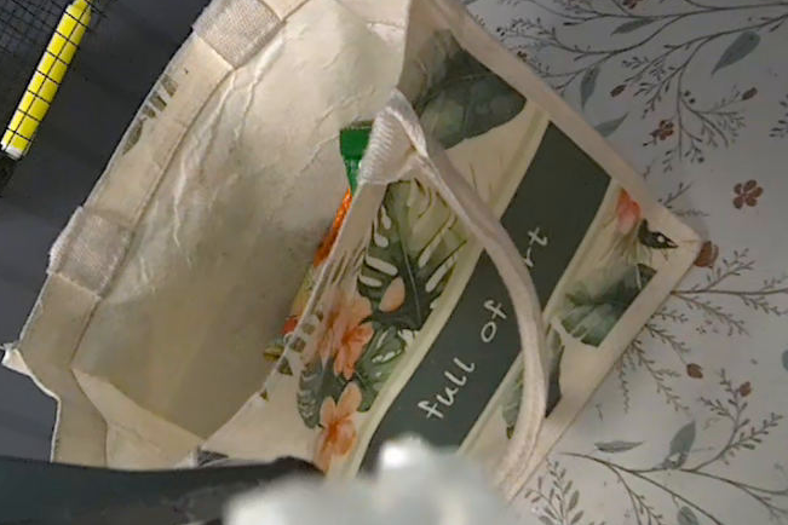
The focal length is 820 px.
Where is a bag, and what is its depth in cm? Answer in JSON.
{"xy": [200, 350], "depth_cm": 49.2}
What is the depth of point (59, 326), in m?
0.44
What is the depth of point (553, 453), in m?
0.48
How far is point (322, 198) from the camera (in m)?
0.53
